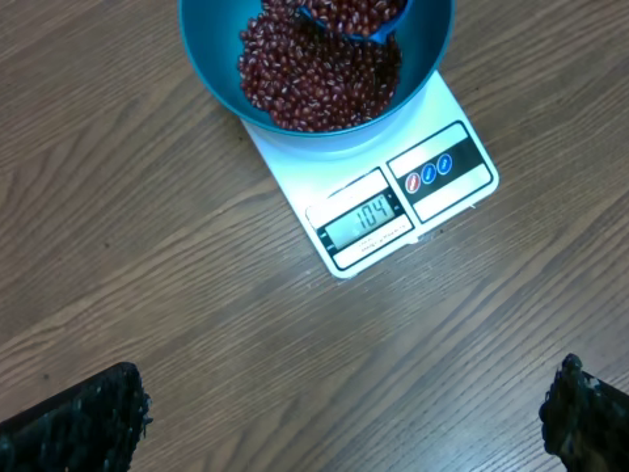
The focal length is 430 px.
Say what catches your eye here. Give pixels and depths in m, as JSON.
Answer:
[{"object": "display", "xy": [362, 219], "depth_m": 0.330}, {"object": "scale", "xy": [300, 177], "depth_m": 0.335}]

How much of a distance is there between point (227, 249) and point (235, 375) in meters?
0.101

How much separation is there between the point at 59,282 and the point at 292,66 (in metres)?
0.258

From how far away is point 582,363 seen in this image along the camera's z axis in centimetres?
31.8

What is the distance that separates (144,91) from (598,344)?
43.0cm

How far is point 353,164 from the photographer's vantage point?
33.0cm

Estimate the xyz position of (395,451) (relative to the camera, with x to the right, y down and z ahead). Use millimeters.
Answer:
(64, 170, 330)

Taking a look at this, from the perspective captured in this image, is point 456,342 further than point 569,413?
Yes

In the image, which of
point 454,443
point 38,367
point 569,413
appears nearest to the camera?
point 569,413

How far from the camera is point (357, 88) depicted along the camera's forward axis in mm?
301

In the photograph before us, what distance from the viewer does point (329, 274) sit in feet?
1.133

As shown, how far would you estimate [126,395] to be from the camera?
93mm

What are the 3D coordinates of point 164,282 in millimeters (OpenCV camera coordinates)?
(-121, 38, 359)

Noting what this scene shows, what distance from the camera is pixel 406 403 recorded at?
332 mm

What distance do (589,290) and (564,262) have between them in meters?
0.030

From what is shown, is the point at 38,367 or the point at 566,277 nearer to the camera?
the point at 566,277

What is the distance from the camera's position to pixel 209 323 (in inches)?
13.88

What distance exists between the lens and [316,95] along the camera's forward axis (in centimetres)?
29.9
